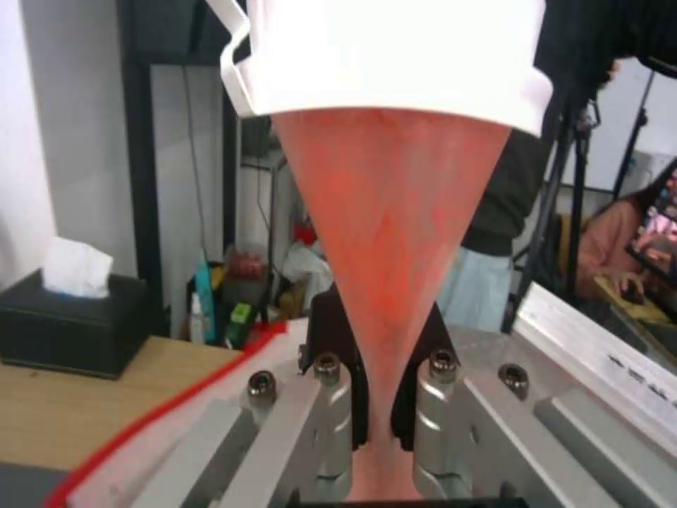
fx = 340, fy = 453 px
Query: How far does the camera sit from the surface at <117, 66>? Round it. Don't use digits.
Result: seventy-three centimetres
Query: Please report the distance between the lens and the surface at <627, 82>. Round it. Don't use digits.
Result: two hundred twenty-six centimetres
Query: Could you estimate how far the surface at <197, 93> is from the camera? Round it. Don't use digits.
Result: one hundred four centimetres
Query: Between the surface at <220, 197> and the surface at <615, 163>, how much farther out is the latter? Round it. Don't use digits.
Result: one hundred fifteen centimetres
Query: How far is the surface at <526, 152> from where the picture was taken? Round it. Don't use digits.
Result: eighty-one centimetres
